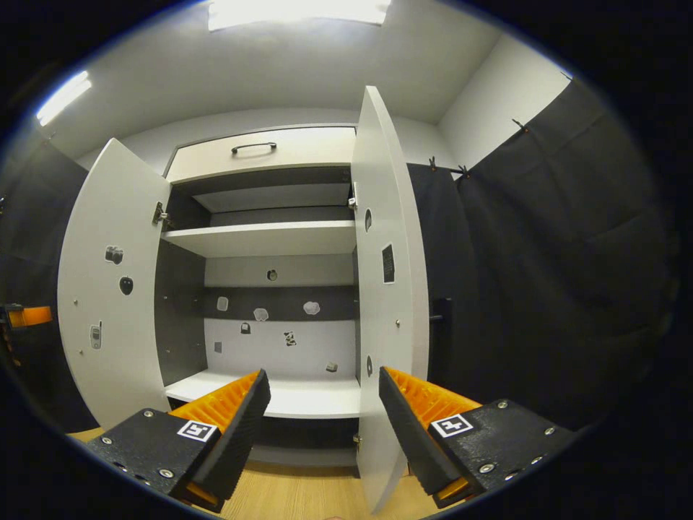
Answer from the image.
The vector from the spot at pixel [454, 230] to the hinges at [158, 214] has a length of 1275 millimetres.
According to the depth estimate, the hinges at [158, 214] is 441 millimetres from the camera.
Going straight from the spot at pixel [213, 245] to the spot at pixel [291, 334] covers 423 millimetres.
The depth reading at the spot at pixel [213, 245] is 601 millimetres.
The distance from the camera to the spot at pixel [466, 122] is 1686 millimetres.
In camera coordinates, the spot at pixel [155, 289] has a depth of 437 millimetres.
